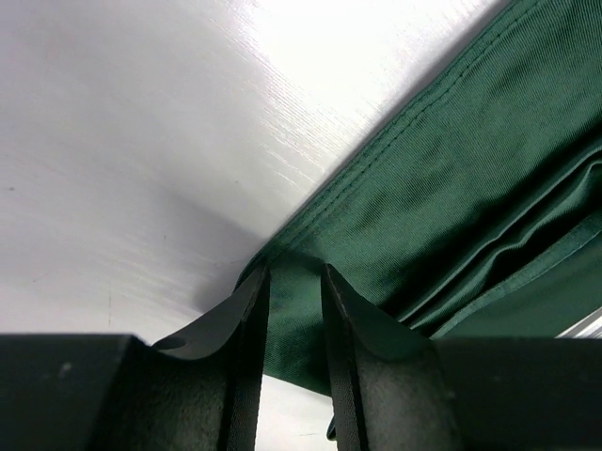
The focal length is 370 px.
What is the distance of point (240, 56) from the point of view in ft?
0.35

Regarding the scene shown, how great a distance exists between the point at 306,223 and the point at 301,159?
0.03 m

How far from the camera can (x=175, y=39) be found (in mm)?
101

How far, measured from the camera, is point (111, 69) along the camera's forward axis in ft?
0.33

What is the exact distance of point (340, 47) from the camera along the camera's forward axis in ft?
0.36

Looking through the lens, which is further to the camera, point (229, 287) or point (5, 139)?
point (229, 287)

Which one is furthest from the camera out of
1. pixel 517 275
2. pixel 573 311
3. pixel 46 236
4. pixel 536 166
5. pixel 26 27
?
pixel 573 311

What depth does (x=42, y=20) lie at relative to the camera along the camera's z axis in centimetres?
9.2

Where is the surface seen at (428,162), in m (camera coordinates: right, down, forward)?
(0.047, -0.024, 0.136)

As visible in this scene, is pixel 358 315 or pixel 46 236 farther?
pixel 46 236

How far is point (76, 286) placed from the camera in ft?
0.45

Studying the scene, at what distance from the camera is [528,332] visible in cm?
22.3

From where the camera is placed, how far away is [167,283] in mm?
146

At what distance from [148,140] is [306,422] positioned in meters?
0.19

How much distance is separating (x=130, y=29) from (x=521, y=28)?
0.385ft

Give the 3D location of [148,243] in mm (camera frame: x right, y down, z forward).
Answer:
(-56, 6, 134)

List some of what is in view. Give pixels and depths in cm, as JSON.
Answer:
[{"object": "napkin", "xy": [470, 160], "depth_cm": 14.1}]

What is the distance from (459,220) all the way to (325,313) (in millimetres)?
75
